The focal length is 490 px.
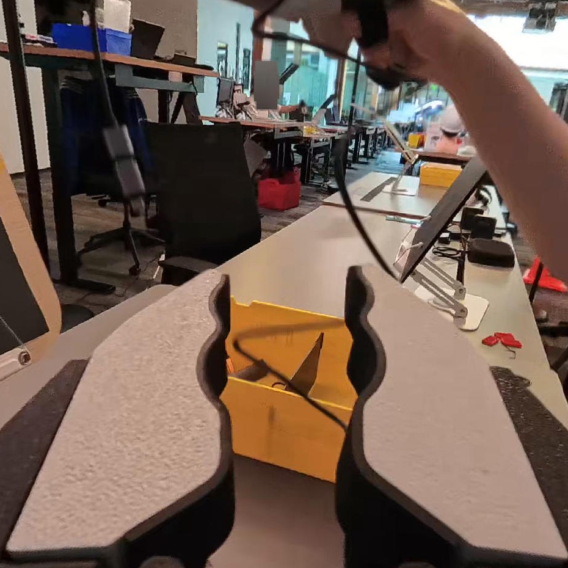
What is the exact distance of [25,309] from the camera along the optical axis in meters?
0.46

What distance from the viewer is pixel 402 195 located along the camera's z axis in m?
2.44

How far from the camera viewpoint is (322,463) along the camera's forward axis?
503 millimetres

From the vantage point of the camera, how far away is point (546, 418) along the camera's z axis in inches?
3.16

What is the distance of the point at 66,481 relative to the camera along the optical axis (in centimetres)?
7.0

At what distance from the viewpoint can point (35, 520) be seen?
6.4cm

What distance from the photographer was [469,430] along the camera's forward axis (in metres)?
0.08

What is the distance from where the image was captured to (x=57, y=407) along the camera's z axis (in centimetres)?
8.2
